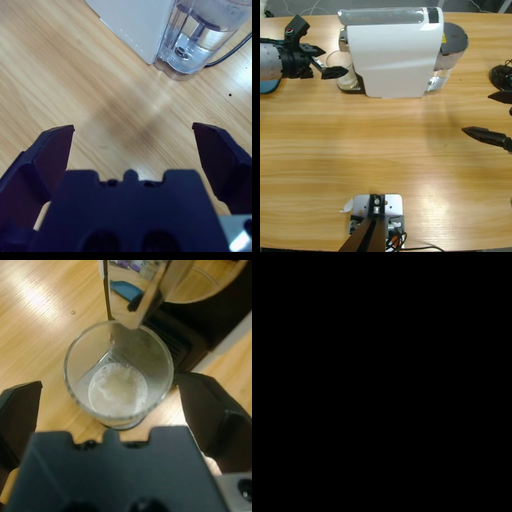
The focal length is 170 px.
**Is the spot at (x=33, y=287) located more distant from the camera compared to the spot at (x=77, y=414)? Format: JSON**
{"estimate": true}

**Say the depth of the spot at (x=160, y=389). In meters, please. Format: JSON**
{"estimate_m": 0.121}

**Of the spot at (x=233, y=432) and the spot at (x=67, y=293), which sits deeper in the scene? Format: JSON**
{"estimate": "spot at (x=67, y=293)"}

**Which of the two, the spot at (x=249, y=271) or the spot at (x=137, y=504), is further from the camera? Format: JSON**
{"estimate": "spot at (x=249, y=271)"}

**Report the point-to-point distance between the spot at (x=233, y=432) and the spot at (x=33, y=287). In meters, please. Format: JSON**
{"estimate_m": 0.321}

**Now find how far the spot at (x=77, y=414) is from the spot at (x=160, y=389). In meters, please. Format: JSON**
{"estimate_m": 0.124}

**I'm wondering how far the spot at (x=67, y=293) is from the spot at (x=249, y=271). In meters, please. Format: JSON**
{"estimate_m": 0.261}

